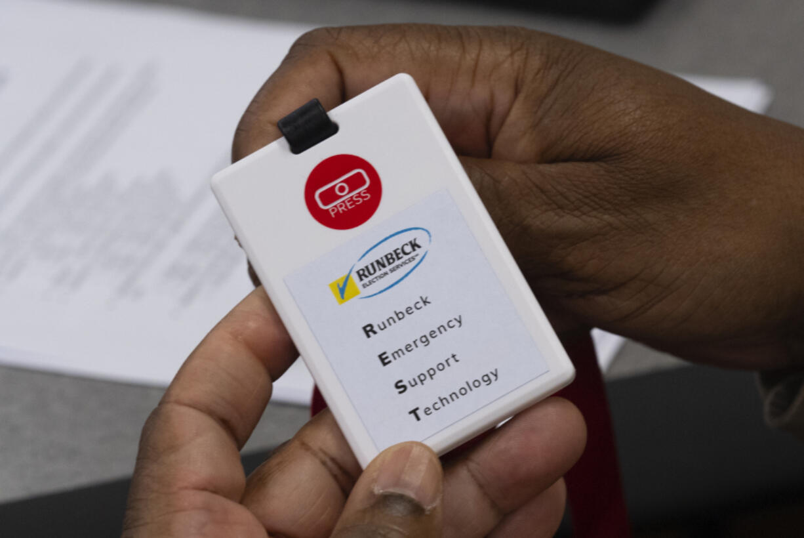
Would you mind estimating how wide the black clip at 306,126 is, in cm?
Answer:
I'd put it at 1.2 centimeters.
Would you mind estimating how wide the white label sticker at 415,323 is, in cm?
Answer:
I'd put it at 4.5 centimeters.
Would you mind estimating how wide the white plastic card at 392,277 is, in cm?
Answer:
I'd put it at 5.5 centimeters.
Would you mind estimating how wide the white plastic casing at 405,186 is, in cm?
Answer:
I'd put it at 5.6 centimeters.
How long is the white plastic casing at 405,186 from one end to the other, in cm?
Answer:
Best guess, 8.6 centimeters.
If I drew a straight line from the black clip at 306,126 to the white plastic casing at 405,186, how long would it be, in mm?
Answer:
Estimated: 28 millimeters.
